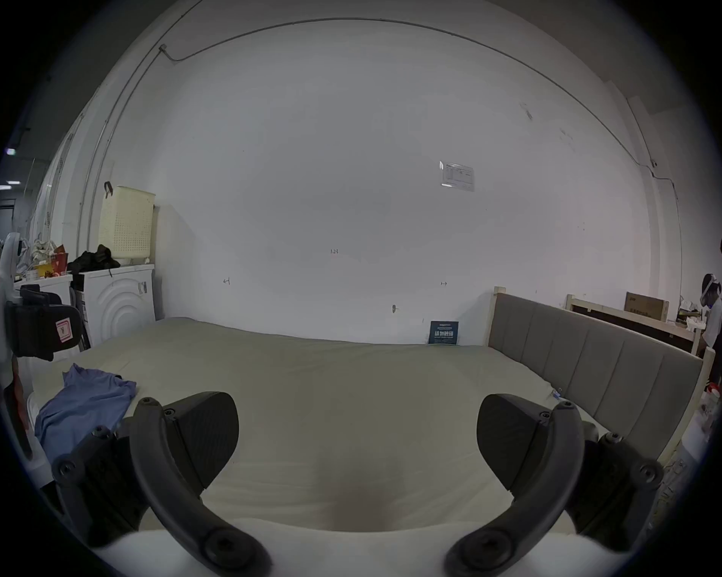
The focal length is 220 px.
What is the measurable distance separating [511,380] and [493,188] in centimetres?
107.5

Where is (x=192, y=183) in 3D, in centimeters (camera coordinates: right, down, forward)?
(-110.9, -69.2, 102.1)

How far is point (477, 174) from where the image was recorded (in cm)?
105.4

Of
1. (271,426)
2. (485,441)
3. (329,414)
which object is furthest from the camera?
(329,414)

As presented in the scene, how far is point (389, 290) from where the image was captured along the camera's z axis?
1129 millimetres

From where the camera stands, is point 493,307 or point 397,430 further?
point 493,307

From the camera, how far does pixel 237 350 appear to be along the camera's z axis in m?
0.824

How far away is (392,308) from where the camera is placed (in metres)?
1.141

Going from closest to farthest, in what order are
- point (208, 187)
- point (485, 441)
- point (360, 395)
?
point (485, 441)
point (360, 395)
point (208, 187)

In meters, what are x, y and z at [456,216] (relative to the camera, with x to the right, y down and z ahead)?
(0.533, -0.404, 1.086)

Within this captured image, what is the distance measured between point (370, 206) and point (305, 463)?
3.573ft

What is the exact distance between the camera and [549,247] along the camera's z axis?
111.4 centimetres

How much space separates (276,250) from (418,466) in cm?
110.8

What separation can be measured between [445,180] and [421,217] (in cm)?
27.8

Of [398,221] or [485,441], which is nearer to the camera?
[485,441]

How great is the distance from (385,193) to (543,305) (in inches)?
36.96

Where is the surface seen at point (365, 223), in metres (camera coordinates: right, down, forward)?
(0.023, -0.340, 1.084)

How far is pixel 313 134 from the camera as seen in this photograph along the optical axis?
1.009 m

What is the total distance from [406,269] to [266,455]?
39.55 inches

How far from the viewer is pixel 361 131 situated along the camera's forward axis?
3.326ft

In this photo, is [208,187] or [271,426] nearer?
[271,426]

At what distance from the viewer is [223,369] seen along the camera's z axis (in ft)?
2.117

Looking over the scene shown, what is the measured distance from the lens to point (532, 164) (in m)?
1.040
